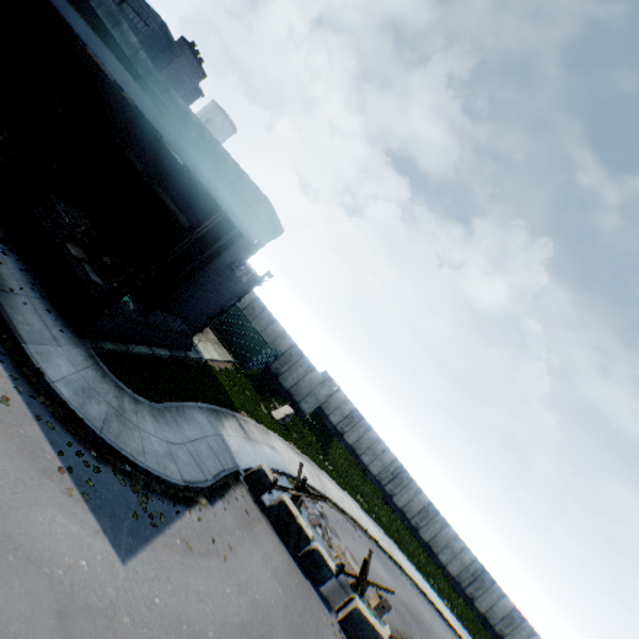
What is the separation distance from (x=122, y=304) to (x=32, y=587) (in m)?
9.59

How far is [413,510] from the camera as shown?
47.2 m

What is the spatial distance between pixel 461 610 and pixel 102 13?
45.7 metres

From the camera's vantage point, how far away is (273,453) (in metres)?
23.0

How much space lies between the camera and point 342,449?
4425 cm

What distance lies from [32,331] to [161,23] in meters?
13.9

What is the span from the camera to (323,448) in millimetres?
36022

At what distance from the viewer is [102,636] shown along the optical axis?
751 centimetres

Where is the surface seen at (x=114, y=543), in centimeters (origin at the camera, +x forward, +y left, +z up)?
(911, 400, -426)

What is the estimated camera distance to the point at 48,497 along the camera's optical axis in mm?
8346

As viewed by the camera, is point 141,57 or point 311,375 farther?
point 311,375

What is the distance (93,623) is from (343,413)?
137 ft

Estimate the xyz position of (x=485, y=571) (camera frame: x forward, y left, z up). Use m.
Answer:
(46.21, -14.97, -22.81)

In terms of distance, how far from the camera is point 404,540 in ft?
127

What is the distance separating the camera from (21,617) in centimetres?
648

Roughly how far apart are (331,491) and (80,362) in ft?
65.6

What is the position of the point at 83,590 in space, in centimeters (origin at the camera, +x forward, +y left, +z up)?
(774, 388, -436)

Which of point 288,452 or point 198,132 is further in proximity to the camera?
point 288,452

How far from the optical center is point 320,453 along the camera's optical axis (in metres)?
33.9

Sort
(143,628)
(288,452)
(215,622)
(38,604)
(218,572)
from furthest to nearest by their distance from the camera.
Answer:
(288,452)
(218,572)
(215,622)
(143,628)
(38,604)

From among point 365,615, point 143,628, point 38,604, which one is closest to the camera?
point 38,604

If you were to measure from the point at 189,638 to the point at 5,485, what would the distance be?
4.59m

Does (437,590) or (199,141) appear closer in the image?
(199,141)
